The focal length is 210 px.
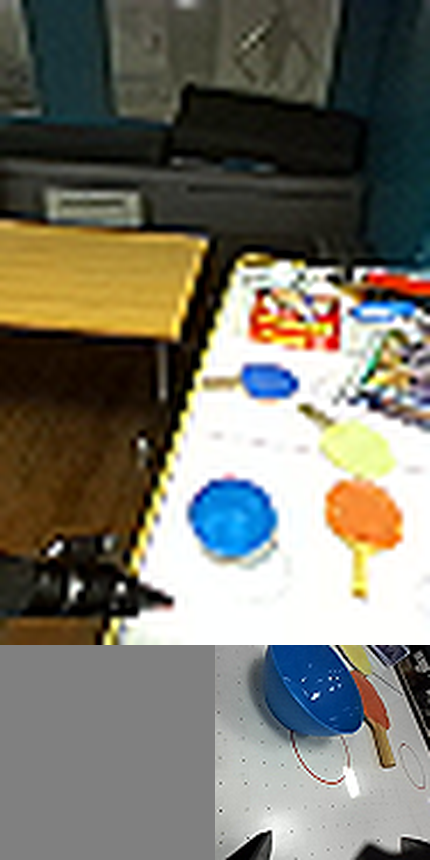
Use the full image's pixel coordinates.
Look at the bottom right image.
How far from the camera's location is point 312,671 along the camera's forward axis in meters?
0.318

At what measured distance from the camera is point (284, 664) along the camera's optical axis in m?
0.292

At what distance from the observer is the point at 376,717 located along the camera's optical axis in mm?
493

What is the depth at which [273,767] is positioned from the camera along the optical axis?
0.238 metres

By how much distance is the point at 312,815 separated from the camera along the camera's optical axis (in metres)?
0.255

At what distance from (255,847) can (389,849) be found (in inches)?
11.95

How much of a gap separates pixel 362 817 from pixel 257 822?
182mm

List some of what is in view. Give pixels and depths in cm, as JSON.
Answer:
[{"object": "blue bowl", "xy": [312, 687], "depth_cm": 32.7}]

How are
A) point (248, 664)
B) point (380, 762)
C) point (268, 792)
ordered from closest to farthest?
point (268, 792)
point (248, 664)
point (380, 762)

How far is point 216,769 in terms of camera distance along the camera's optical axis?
18.7cm

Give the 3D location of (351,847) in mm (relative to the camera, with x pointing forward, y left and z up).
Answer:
(284, -38, -128)

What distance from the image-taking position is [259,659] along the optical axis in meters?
0.291

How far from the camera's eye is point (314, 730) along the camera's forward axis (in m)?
0.240

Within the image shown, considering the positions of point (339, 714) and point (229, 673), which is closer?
point (229, 673)

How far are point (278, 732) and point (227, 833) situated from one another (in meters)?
0.134

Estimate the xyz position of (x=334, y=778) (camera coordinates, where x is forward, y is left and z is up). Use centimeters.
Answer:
(31.4, -1.8, -3.9)

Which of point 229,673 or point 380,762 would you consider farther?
point 380,762

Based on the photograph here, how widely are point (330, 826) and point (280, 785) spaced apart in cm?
8.9
